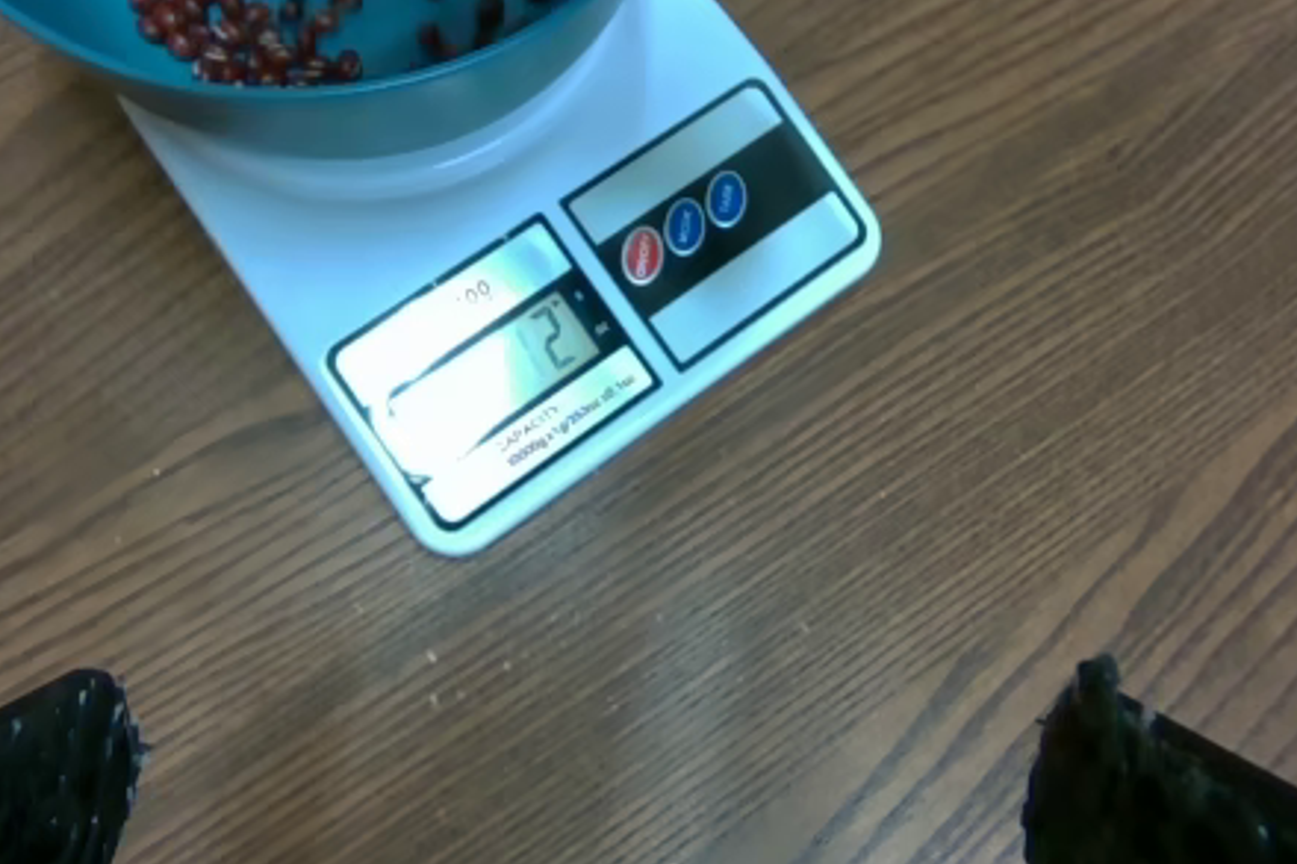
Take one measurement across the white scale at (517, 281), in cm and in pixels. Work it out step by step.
Physical size ≈ 15.0 cm
Opposite edges: (284, 340), (737, 30)
Apparent size = √((737 - 284)² + (340 - 30)²) = 549 px
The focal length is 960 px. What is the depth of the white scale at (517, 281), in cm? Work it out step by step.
Distance = focal length · physical size / apparent size = 960 · 15.0 / 549 = 26.2 cm
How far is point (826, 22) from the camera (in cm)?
29.7
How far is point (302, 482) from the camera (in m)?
0.254
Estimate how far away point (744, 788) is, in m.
0.244
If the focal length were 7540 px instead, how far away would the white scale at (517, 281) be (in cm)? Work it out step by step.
Distance = focal length · physical size / apparent size = 7540 · 15.0 / 549 = 206.0 cm
